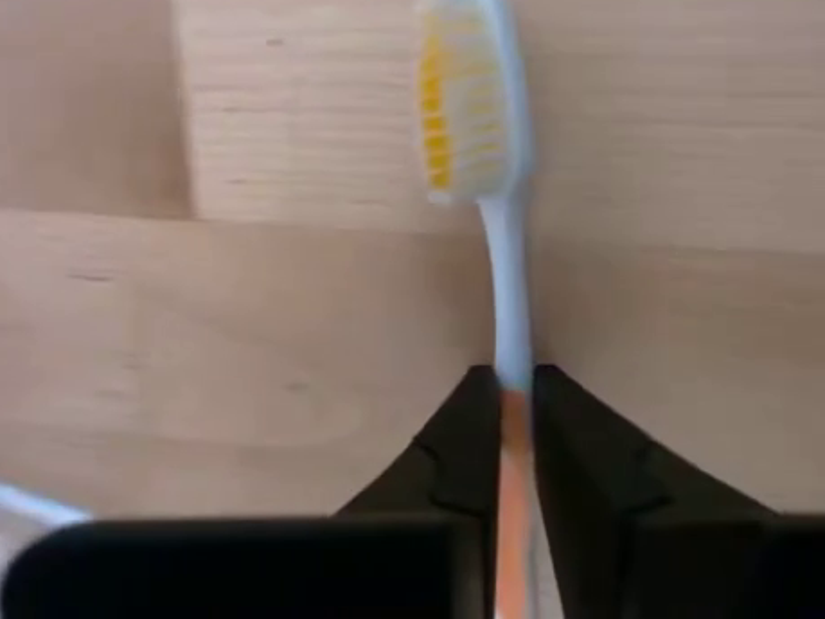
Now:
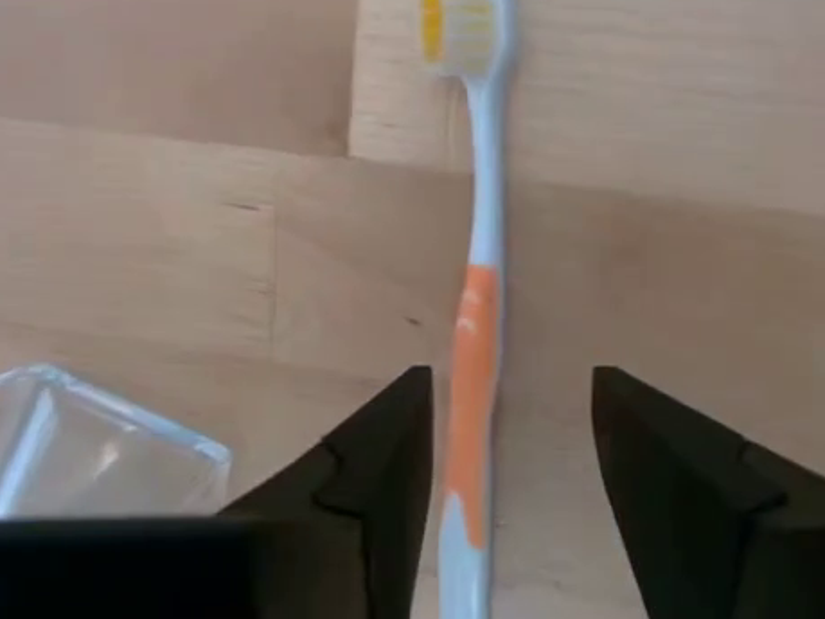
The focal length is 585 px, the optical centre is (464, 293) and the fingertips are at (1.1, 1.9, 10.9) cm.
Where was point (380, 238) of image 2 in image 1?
[247, 303]
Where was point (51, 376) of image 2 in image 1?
out of view
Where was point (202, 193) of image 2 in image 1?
[44, 266]
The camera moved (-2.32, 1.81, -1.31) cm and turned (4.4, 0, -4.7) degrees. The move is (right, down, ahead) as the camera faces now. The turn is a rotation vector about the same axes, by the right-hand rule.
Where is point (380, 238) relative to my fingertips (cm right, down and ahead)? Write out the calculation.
Same point in image 1: (247, 303)
Lens distortion: small
With the camera's turn undone = (247, 303) rotated by (-4.4, 0, 4.7) degrees = (244, 330)
Disparity in x = 244 − 380 = -136 px
Pixels from centre = 244 − 464 = -220 px
Depth = (focal length × move right − pixels from centre × move ahead) / disparity = (585 × (-2.32) − (-220) × (-1.31)) / (-136) = (-1357.2 − 288.2) / (-136) = -1645.4 / (-136) = 12.1 cm
Right of the camera = (x − centre x) × depth / focal length = (380 − 464) × 12.1 / 585 = -1.7 cm
Down from the camera = (y − centre y) × depth / focal length = (238 − 293) × 12.1 / 585 = -1.1 cm
From the fingertips = (right, down, depth) − fingertips = (-1.7, -1.1, 12.1) − (1.1, 1.9, 10.9) = (-2.8, -3.0, 1.2) cm
Between the fingers? no
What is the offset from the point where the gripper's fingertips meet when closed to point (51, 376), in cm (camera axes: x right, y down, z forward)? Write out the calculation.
Same point in image 1: out of view, so can't triangulate
Estimated depth ≈ 13.7 cm
Right of the camera = (x − centre x) × depth / focal length = (51 − 464) × 13.7 / 585 = -9.7 cm
Down from the camera = (y − centre y) × depth / focal length = (376 − 293) × 13.7 / 585 = 1.9 cm
From the fingertips = (right, down, depth) − fingertips = (-9.7, 1.9, 13.7) − (1.1, 1.9, 10.9) = (-10.8, 0.0, 2.8) cm
Between the fingers? no
